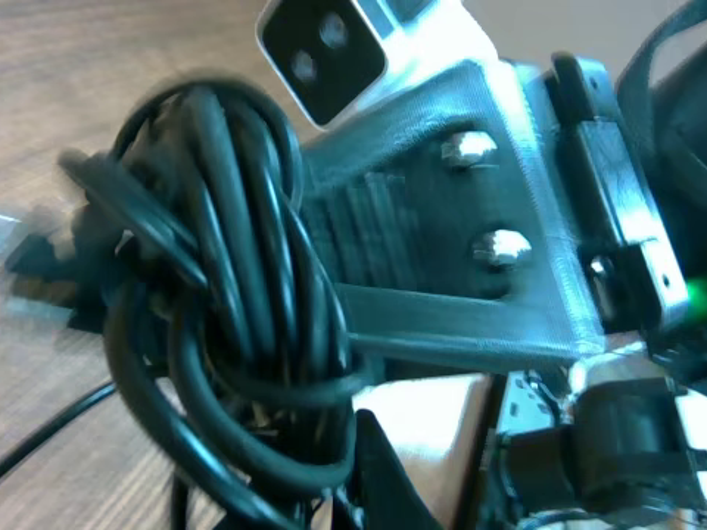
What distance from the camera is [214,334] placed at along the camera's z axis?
0.07 metres

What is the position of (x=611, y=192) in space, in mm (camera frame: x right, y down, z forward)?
(55, -16, 104)

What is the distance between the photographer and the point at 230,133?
76 mm

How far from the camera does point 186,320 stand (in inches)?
2.78

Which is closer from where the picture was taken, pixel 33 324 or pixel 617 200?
pixel 617 200

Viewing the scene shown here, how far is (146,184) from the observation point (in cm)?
7.5

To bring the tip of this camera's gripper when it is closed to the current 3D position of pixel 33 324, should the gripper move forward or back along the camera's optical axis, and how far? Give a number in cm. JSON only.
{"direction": "forward", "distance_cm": 15.5}

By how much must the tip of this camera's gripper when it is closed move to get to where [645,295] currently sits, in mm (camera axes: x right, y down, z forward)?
(66, -28, 7)

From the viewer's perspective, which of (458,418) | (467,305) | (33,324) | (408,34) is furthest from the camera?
(458,418)

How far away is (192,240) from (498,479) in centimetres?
38.6

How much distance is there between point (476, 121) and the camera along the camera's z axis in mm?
95

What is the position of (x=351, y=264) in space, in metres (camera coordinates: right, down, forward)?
(-0.001, 0.000, 0.099)

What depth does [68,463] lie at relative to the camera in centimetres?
23.4

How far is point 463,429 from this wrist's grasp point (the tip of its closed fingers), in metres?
0.37

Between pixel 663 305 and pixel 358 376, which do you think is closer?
pixel 358 376

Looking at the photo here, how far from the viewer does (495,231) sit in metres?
0.09

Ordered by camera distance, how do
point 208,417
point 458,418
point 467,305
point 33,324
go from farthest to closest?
point 458,418, point 33,324, point 467,305, point 208,417

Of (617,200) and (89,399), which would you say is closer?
(617,200)

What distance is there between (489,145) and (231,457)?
0.238ft

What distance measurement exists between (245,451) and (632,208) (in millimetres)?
94

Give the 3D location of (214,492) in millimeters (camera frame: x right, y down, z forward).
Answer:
(-18, 30, 61)

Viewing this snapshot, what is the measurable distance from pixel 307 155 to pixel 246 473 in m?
0.05

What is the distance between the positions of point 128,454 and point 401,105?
0.25 meters

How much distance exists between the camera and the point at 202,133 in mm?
73

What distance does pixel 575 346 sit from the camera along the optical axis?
0.293 ft

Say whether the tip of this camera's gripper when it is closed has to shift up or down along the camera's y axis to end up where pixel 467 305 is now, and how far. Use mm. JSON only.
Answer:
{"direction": "up", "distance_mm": 27}
